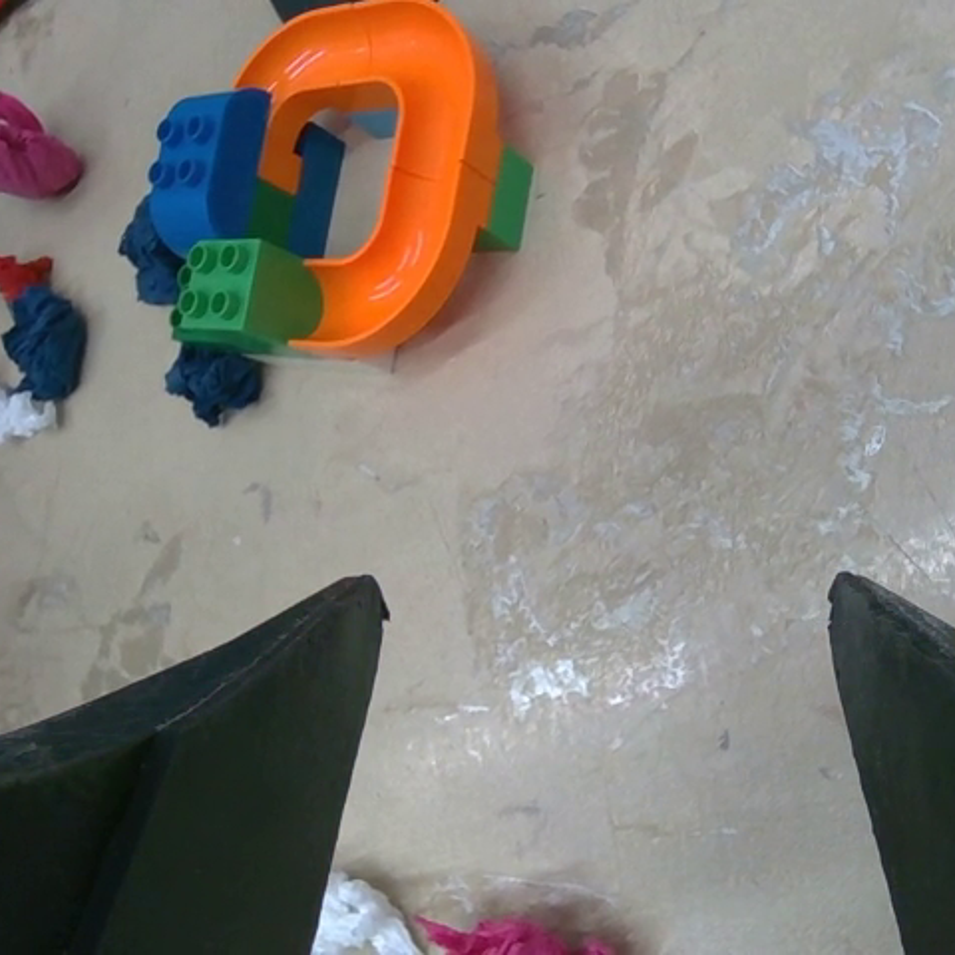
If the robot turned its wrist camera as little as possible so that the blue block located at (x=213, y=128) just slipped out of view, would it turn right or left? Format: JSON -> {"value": "right"}
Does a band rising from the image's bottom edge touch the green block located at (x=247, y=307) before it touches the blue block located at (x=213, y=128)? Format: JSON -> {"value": "yes"}
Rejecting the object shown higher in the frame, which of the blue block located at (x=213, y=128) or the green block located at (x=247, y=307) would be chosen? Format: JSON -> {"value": "the green block"}
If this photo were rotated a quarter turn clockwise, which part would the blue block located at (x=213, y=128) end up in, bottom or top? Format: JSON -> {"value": "top"}
